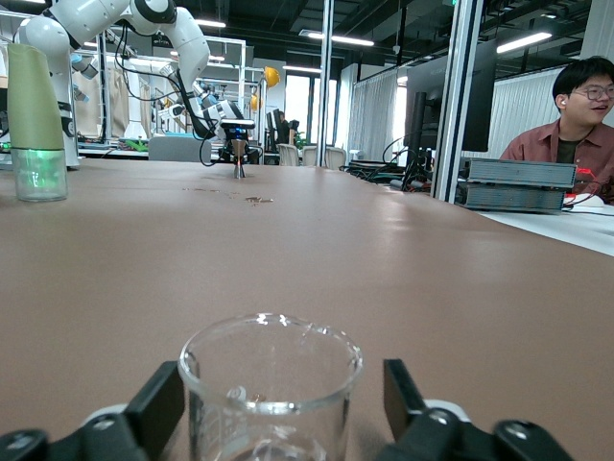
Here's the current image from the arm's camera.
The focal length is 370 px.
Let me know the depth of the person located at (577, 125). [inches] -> It's about 47.2 in away.
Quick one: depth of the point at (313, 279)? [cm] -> 33.8 cm or so.
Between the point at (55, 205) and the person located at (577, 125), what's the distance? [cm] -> I'd say 145.1 cm.
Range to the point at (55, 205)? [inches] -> Roughly 23.3 in from the viewpoint.
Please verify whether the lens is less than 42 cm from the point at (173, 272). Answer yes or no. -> yes
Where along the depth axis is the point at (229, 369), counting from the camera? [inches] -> Around 5.4 in.
